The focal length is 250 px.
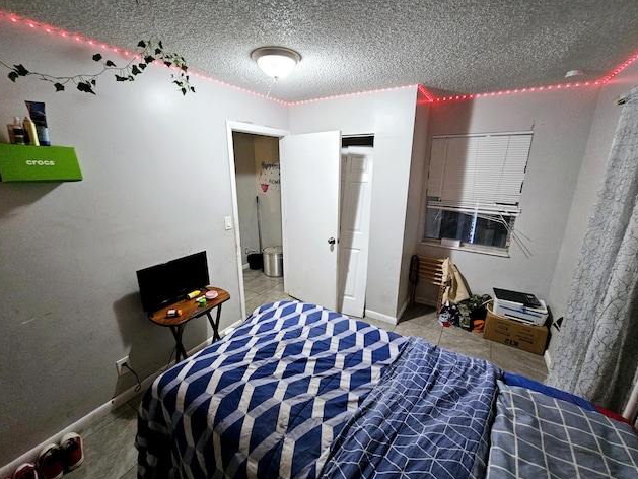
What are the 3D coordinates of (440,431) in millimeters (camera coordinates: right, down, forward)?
(468, 739, 973)

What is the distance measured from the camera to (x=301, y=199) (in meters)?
2.86

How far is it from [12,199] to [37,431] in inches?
51.9

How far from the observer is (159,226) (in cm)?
189

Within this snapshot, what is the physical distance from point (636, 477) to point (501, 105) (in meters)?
2.70

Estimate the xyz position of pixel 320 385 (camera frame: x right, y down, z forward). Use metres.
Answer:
(0.00, 0.69, 1.21)

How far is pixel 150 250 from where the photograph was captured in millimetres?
1858

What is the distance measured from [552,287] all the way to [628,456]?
1983 mm

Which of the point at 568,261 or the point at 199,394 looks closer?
the point at 199,394

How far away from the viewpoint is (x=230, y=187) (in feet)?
7.81

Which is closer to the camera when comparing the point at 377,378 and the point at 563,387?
the point at 377,378

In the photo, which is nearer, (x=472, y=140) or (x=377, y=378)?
(x=377, y=378)

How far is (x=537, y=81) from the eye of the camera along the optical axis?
2.07 m

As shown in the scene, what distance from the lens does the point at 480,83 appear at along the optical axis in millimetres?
2142

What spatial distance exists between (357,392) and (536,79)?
267 cm

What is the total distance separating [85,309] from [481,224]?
3532 mm

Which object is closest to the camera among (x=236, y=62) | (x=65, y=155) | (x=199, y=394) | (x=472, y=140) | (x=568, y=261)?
(x=199, y=394)

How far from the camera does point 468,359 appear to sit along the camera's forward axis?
4.65 feet

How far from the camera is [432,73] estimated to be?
1.93 m

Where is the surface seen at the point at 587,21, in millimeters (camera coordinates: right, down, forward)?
(1292, -1045, 1207)

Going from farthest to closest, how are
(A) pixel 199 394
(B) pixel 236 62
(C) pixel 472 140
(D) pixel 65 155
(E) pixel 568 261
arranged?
1. (C) pixel 472 140
2. (E) pixel 568 261
3. (B) pixel 236 62
4. (D) pixel 65 155
5. (A) pixel 199 394

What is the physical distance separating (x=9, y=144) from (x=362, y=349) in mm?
2012

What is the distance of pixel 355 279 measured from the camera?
293cm
